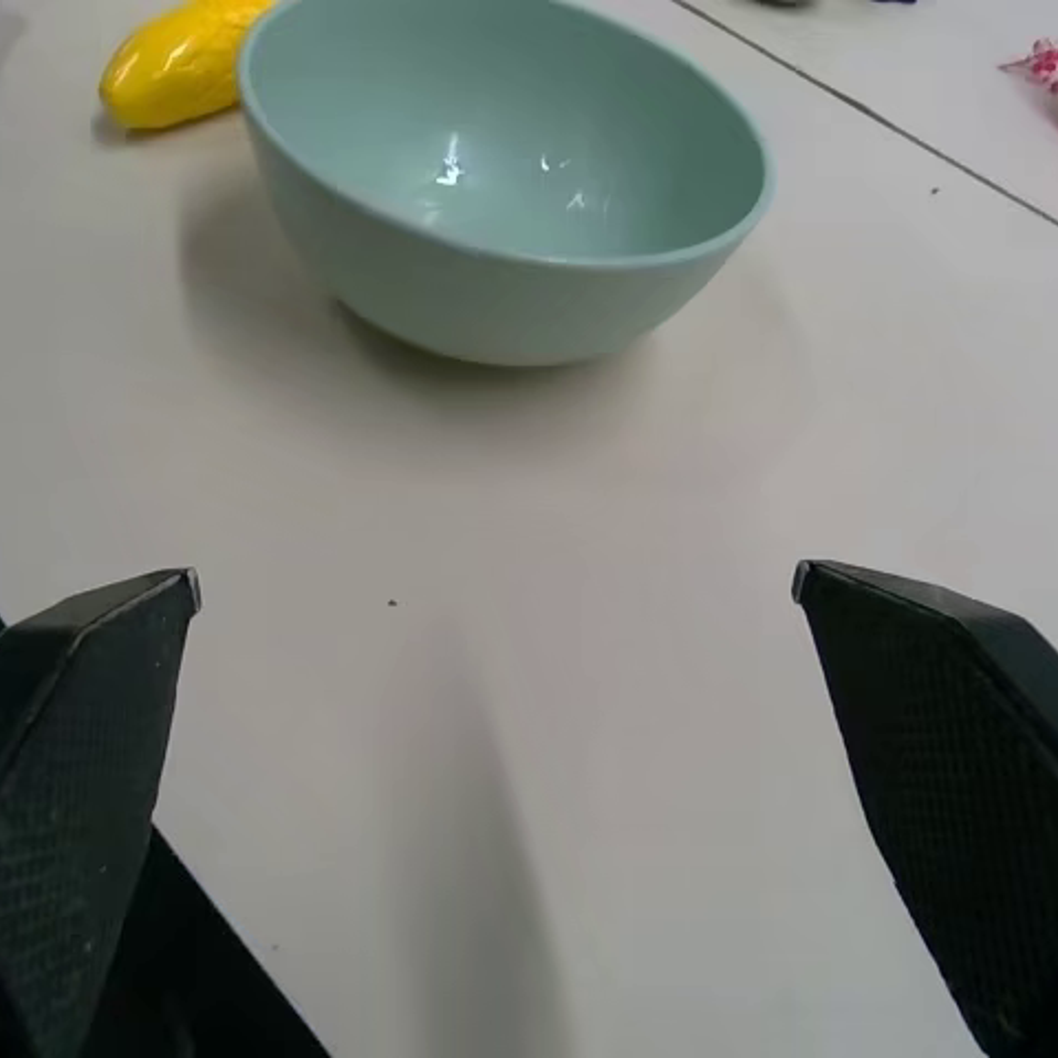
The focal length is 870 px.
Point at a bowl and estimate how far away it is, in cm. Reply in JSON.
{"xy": [501, 177], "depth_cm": 26.6}
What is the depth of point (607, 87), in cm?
26.1
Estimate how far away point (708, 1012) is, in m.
0.144
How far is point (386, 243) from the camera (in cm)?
18.7
